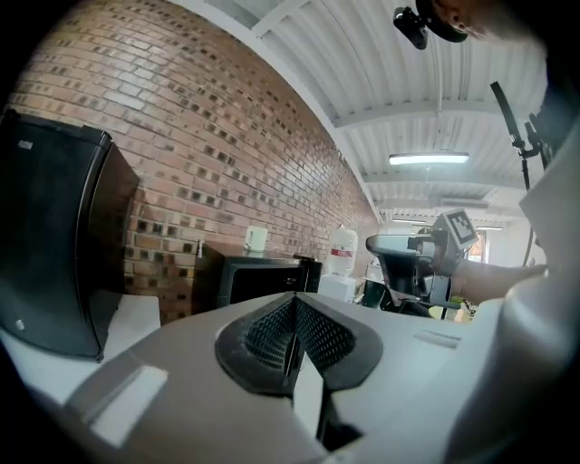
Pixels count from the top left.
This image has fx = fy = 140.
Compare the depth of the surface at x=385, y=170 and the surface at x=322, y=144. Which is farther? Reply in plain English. In this photo, of the surface at x=385, y=170 and the surface at x=322, y=144, the more distant one is the surface at x=385, y=170.
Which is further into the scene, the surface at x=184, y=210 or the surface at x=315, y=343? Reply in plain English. Seen from the camera, of the surface at x=184, y=210 and the surface at x=315, y=343 the further one is the surface at x=184, y=210.
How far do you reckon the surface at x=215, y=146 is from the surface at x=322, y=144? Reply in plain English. The Euclidean distance from the surface at x=215, y=146 to the surface at x=322, y=144 measures 1145mm.
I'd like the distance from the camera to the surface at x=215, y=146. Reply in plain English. The estimated depth of the surface at x=215, y=146 from the camera is 581mm.
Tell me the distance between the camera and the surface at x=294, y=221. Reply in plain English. The distance from the camera to the surface at x=294, y=221 is 1108mm.
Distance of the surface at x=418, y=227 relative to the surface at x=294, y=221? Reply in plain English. Measured in 3D, the distance from the surface at x=294, y=221 to the surface at x=418, y=227 is 5816mm.
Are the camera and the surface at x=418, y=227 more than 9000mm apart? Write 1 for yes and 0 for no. 0
